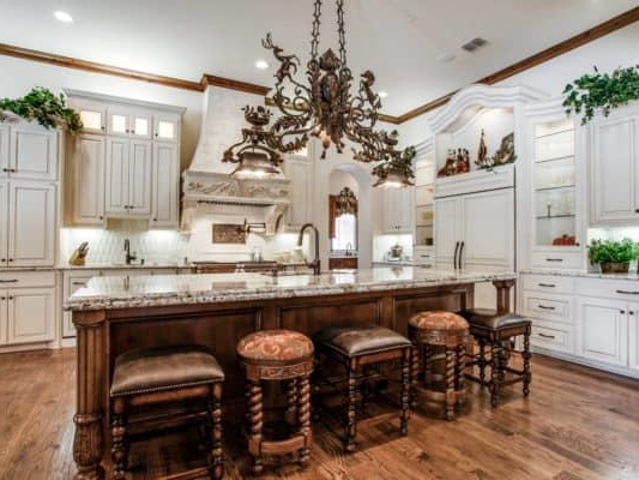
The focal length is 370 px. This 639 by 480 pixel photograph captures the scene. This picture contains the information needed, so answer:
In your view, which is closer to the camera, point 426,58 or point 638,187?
point 638,187

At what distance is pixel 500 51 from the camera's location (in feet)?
15.1

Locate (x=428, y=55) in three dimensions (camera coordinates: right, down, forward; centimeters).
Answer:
(140, -236, 480)

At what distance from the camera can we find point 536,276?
4.16 meters

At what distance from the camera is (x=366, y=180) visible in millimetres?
7121

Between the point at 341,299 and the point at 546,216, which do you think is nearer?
the point at 341,299

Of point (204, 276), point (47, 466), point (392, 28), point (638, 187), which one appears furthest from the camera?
point (392, 28)

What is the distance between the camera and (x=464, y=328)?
8.40 feet

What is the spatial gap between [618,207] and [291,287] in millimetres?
3525

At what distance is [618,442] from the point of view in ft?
7.55

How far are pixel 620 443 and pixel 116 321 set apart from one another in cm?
305

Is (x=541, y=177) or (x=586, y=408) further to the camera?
(x=541, y=177)

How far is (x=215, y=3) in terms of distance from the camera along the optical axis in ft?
12.2

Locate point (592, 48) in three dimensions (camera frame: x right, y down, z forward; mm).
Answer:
(3035, -2123, 4178)

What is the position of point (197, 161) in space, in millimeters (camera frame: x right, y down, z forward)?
(-1636, -1049, 4983)

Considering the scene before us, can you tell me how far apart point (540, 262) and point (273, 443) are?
361 centimetres

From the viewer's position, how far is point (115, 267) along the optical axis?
446 cm

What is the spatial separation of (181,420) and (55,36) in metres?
4.58

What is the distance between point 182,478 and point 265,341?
0.73m

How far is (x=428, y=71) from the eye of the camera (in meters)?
5.24

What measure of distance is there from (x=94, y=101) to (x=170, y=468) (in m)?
4.37

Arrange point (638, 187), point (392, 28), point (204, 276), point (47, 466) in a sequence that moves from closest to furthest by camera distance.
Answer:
point (47, 466) → point (204, 276) → point (638, 187) → point (392, 28)

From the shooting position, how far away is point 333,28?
163 inches
